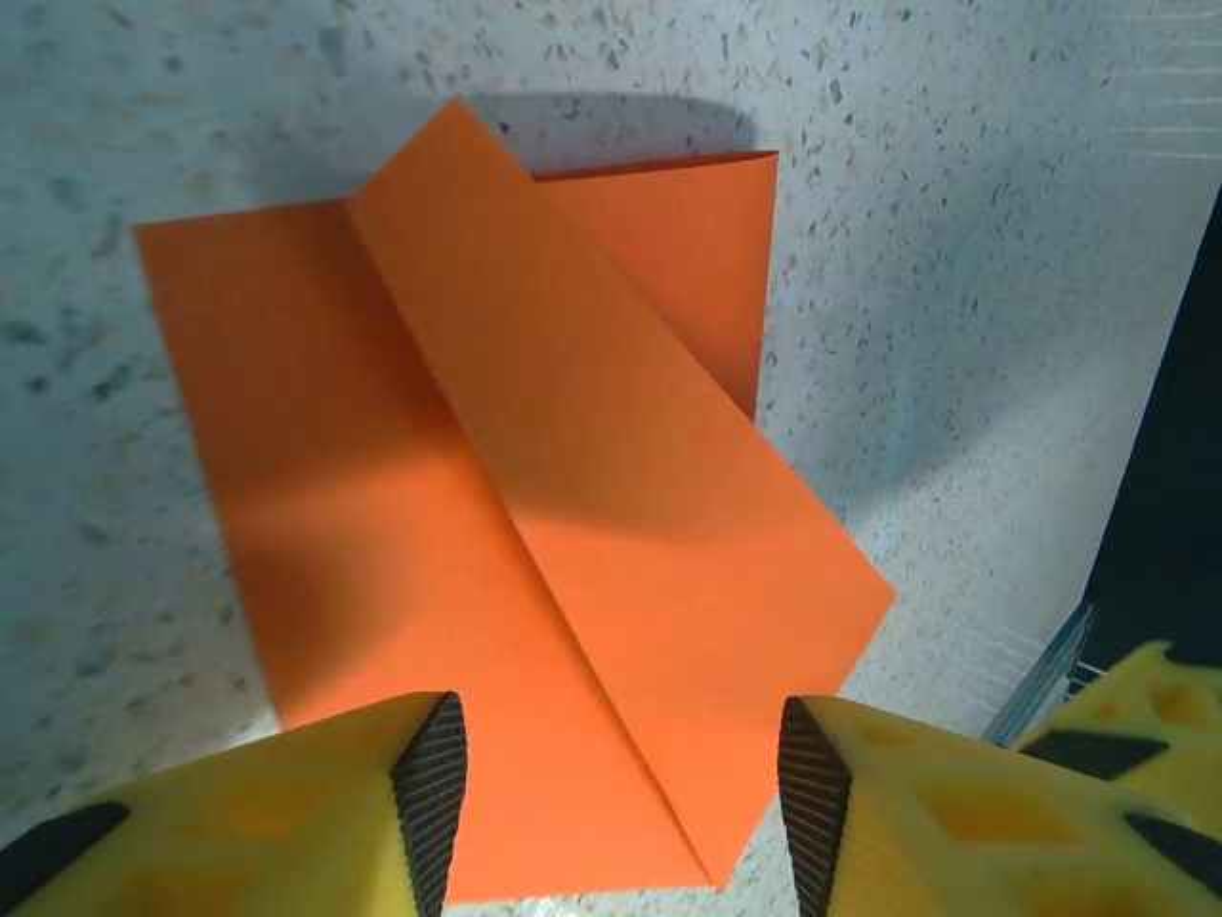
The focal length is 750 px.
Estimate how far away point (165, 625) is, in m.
0.081
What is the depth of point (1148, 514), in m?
0.614
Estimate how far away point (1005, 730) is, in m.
0.519
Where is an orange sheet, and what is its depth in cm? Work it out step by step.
Location: (566, 539)
Edge pixels: (264, 671), (702, 370)
Size in pixels = √((702 - 264)² + (671 - 370)²) = 531 px
Actual size ≈ 6.7 cm
Distance from the camera = focal length × actual size / size in pixels = 750 × 6.7 / 531 = 9.5 cm
